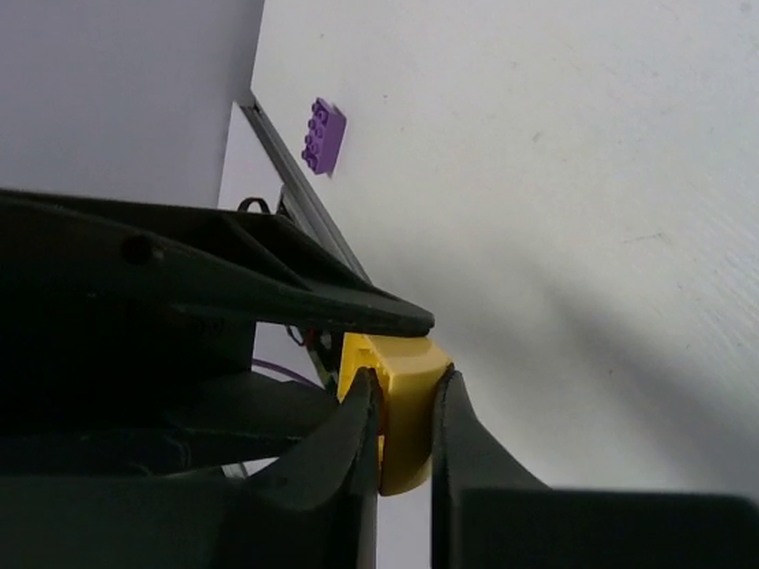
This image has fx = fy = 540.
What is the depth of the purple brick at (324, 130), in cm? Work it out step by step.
Real span ~ 6.4 cm
Opposite edges: (314, 172), (331, 106)
Span in the image = sqrt((331 - 314)**2 + (172 - 106)**2) = 68 px
Distance = focal length * real span / span in the image = 540 * 6.4 / 68 = 50.8 cm
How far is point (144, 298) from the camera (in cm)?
13.9
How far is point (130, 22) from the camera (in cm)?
59.3
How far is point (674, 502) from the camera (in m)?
0.033
